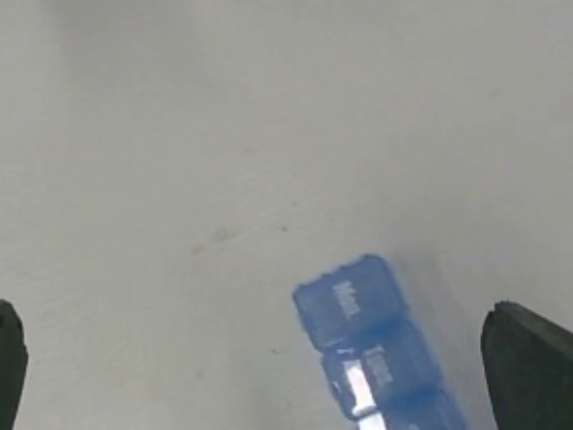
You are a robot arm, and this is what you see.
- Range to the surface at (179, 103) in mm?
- ~376 mm
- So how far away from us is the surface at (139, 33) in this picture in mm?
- ~395 mm
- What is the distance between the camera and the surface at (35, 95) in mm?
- ~395 mm
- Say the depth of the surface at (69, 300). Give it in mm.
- ~352 mm
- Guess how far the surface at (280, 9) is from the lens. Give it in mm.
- ~383 mm
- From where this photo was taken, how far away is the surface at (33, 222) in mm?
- ~370 mm
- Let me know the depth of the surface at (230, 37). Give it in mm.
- ~383 mm
